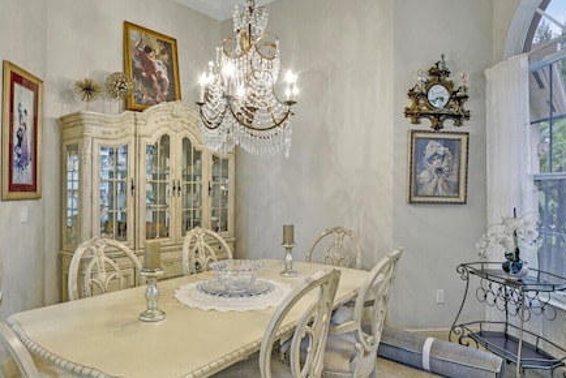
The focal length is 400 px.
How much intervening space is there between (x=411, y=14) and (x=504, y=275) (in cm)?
224

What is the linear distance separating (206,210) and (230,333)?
7.94 ft

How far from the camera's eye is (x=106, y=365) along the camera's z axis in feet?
4.28

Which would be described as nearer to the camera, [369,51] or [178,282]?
[178,282]

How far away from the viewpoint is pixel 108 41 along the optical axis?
3.58 metres

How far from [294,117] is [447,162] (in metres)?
1.49

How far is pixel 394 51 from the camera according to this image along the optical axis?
11.4 feet

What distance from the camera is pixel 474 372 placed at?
8.76 feet

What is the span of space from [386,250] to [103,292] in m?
2.27

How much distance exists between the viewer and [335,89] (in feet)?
12.5

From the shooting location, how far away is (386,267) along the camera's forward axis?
6.71 ft

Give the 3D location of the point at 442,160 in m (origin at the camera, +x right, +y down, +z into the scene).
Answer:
(1.37, -0.24, 3.52)

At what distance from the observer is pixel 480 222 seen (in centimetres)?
356

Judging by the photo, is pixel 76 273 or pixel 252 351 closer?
pixel 252 351

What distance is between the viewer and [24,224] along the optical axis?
9.22 ft

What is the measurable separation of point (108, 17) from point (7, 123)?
1.53 meters

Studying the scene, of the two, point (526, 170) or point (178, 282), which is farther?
point (526, 170)

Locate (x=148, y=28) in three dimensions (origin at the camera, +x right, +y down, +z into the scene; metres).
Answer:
(-1.33, -1.58, 3.93)

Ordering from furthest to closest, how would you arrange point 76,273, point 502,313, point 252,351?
point 502,313 > point 76,273 > point 252,351

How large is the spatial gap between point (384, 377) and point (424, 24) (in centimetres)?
287

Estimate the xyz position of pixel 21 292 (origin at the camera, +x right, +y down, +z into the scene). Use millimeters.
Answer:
(-1847, 732, 2783)

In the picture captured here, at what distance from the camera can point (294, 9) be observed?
13.3 feet

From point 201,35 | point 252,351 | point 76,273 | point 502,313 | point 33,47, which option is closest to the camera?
point 252,351
